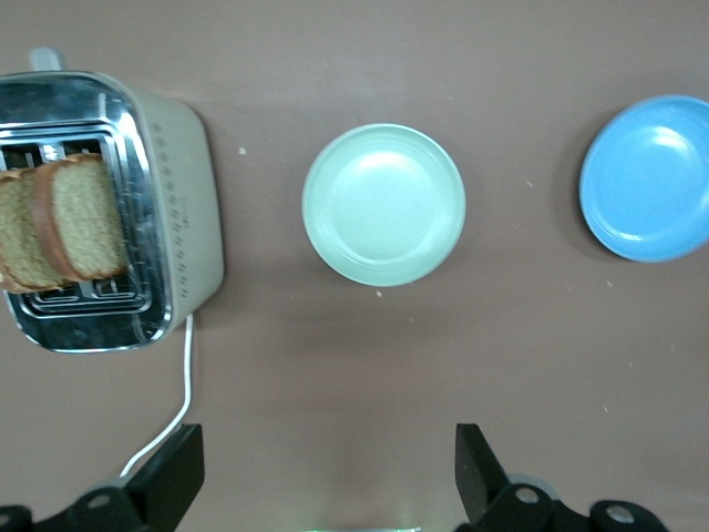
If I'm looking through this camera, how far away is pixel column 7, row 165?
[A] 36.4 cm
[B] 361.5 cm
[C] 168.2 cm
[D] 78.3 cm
A
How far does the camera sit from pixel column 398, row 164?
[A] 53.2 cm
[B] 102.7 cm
A
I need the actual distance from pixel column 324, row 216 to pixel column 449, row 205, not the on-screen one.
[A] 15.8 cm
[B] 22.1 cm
A
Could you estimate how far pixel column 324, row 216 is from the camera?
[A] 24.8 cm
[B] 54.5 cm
B
